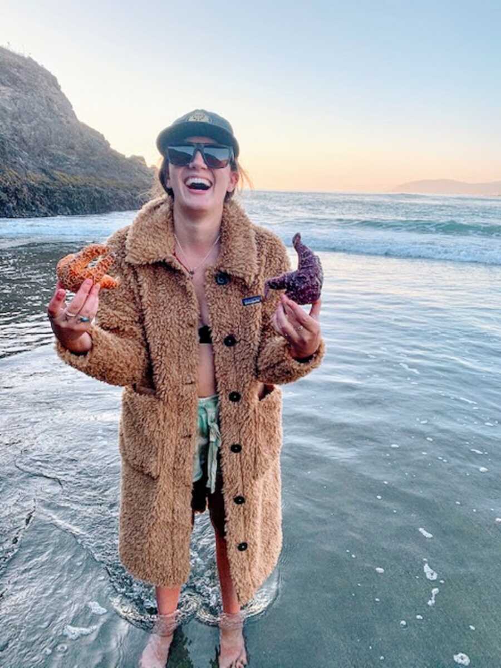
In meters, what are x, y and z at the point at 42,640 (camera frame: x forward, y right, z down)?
(2.72, -1.11, 1.64)

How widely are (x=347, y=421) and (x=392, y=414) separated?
54cm

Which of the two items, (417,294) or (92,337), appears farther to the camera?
(417,294)

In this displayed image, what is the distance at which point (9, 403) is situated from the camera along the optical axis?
5348 mm

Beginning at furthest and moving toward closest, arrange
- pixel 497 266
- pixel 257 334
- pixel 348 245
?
pixel 348 245
pixel 497 266
pixel 257 334

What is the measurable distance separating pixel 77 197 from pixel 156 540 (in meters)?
38.3

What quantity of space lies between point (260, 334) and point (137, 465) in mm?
839

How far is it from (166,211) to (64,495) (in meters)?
2.62

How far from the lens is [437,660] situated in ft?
8.89

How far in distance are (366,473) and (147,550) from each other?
244 cm

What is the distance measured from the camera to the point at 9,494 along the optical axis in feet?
12.7

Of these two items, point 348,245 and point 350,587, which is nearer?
point 350,587

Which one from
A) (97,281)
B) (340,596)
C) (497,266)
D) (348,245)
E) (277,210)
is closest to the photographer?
(97,281)

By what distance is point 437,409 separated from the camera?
5.50 m

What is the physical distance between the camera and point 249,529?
2.43 metres

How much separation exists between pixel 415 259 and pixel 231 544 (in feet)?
55.7

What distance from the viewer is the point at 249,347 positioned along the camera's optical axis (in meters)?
2.29

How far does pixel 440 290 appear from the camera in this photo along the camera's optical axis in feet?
39.3

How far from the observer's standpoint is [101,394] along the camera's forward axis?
229 inches

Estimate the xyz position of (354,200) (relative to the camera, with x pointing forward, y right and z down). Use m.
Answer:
(55.88, 11.46, -14.64)

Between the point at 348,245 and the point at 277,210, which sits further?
the point at 277,210

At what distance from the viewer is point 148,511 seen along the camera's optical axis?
2.39 meters

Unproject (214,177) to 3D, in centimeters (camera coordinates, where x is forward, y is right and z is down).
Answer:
(227, -16, -70)
